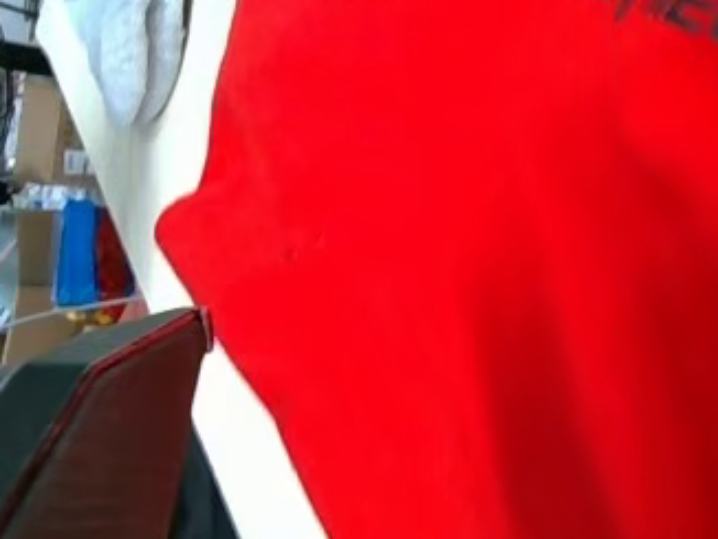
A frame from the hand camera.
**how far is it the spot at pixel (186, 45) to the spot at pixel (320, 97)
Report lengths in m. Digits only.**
0.181

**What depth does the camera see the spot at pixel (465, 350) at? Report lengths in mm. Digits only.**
126

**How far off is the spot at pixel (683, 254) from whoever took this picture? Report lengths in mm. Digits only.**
87

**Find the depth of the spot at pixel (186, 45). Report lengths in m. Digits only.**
0.344

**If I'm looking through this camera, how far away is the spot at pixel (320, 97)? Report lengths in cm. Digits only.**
18.1

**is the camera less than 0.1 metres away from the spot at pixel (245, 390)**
No.

